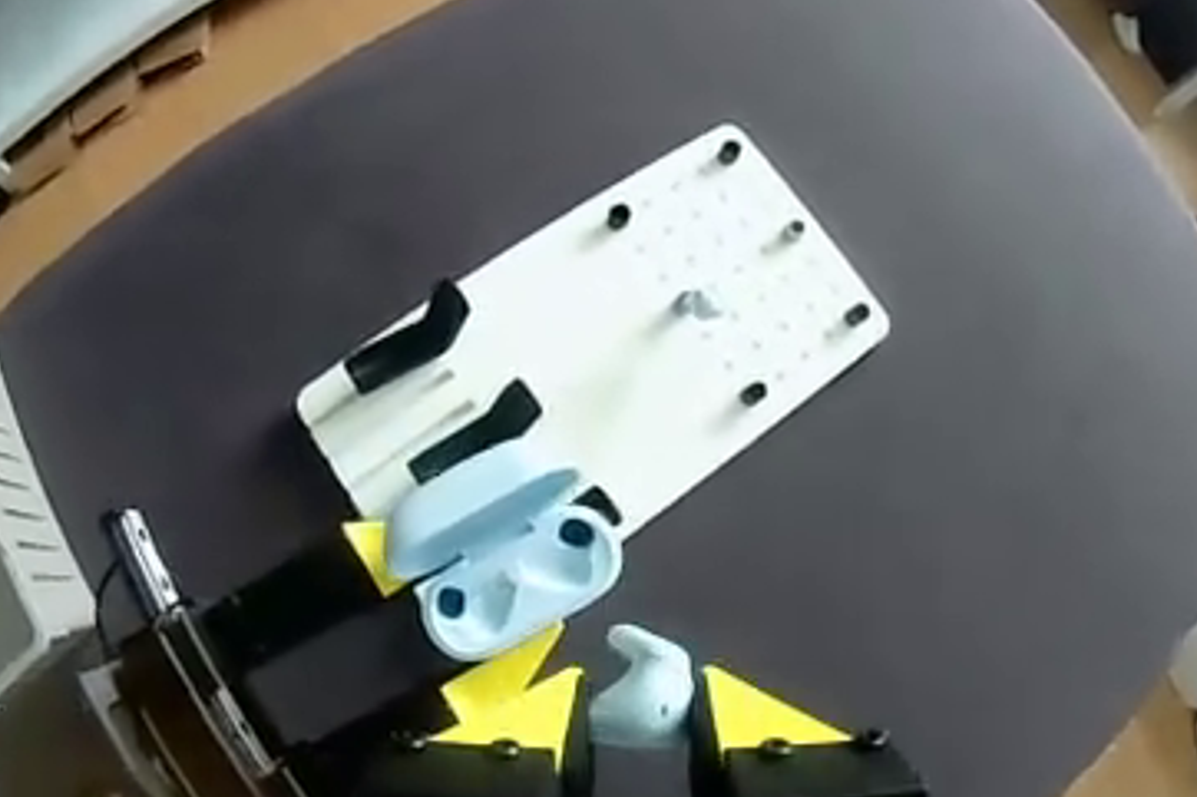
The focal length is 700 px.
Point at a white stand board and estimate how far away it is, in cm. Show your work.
Position in the image: (590, 315)
Edges: (514, 249), (680, 496)
Size in the image = √((680 − 514)² + (496 − 249)²) = 298 px
Actual size ≈ 15.8 cm
Depth = focal length × actual size ÷ size in the image = 700 × 15.8 ÷ 298 = 37.1 cm
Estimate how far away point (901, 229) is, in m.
0.413
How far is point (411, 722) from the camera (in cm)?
16.5
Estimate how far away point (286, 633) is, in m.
0.155
